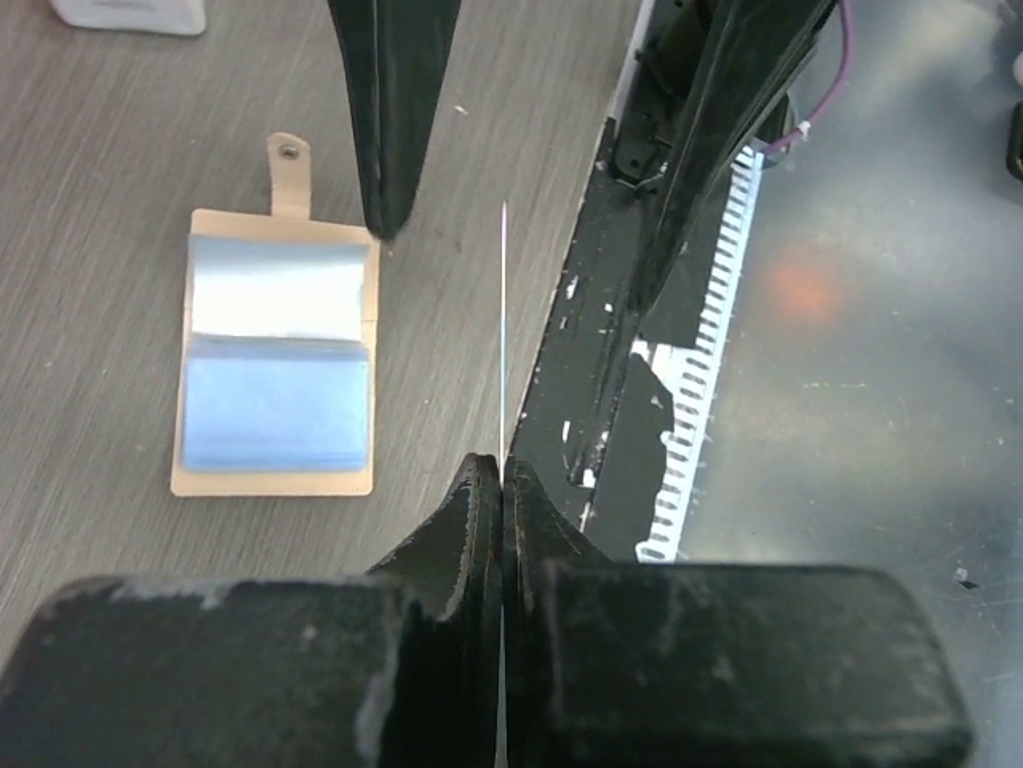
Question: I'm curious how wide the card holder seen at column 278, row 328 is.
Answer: 0.103 m

